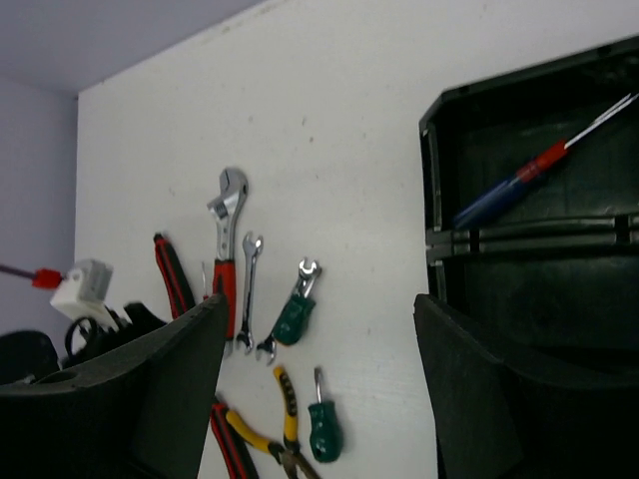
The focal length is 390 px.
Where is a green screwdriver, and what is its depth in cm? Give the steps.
Pixel: (326, 438)
Edges: (310, 415), (336, 414)
Size in pixels = sqrt((336 - 310)^2 + (415 - 414)^2) = 26 px
Real size: about 2.8 cm
Distance from the camera = focal length * real size / size in pixels = 390 * 2.8 / 26 = 42.0 cm
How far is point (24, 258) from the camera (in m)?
0.728
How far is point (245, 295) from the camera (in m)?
0.507
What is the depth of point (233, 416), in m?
0.499
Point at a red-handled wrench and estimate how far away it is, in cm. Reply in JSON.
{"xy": [225, 209], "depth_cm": 52.2}
